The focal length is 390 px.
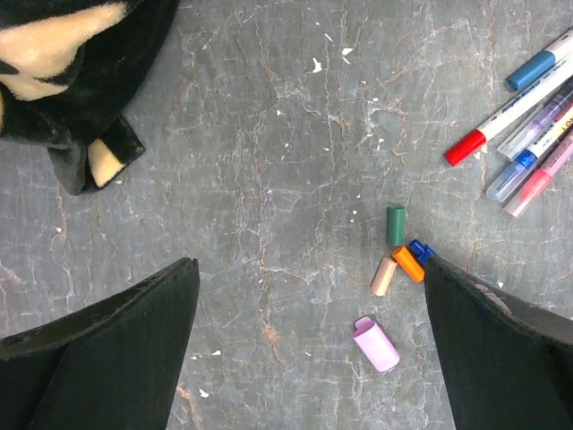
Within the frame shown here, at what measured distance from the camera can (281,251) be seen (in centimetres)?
33.3

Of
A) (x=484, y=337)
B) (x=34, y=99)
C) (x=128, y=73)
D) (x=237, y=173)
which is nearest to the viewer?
(x=484, y=337)

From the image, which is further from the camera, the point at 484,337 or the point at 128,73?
the point at 128,73

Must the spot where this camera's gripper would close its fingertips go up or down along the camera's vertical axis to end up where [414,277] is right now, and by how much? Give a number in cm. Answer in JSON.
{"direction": "down", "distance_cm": 3.1}

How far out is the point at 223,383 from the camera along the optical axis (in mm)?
370

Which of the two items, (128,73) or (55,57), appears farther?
(128,73)

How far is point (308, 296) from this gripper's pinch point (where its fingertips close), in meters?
0.194

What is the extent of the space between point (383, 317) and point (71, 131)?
0.909ft

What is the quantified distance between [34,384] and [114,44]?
254 millimetres

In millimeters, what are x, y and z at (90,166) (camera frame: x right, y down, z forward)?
(-166, -41, 341)

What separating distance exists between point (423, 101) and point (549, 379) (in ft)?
0.839

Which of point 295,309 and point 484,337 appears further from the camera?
point 295,309

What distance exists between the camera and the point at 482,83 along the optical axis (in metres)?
0.276

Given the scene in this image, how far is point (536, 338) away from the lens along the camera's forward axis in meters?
0.070

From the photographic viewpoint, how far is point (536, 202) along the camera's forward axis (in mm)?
283

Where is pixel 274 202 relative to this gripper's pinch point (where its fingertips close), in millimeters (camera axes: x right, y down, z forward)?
(-19, -30, 176)

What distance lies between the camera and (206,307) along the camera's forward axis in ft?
1.173

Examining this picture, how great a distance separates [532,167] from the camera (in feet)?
0.898

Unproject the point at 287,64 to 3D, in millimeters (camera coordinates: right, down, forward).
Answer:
(2, -117, 302)

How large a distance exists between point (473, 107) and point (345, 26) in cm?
11.4

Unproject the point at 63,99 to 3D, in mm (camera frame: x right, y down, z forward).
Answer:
(-154, -80, 278)

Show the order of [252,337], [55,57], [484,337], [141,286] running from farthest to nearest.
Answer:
[252,337] → [55,57] → [141,286] → [484,337]

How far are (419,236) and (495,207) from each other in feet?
0.205

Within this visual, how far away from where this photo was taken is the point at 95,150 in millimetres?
338

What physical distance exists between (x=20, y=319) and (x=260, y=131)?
310 mm

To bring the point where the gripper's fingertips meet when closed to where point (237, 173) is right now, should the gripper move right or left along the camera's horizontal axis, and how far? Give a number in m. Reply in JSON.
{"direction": "left", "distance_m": 0.049}

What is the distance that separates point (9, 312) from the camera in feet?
1.318
